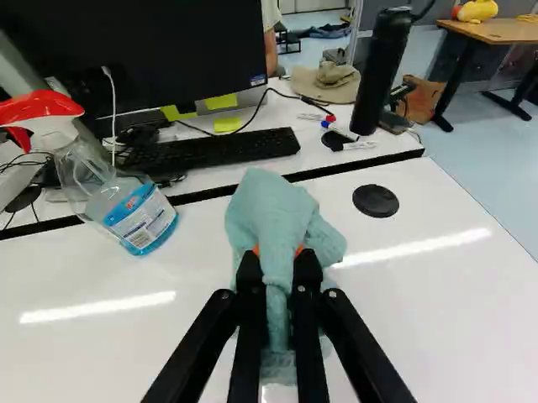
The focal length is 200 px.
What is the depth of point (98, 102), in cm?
40.6
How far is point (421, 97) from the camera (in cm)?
179.5
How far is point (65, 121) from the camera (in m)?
0.218
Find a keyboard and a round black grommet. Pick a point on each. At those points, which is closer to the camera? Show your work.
Keyboard: pixel (219, 154), depth ≈ 50.0 cm
Round black grommet: pixel (376, 200), depth ≈ 41.3 cm
Compare the depths: 41.3 < 50.0
Closer: round black grommet
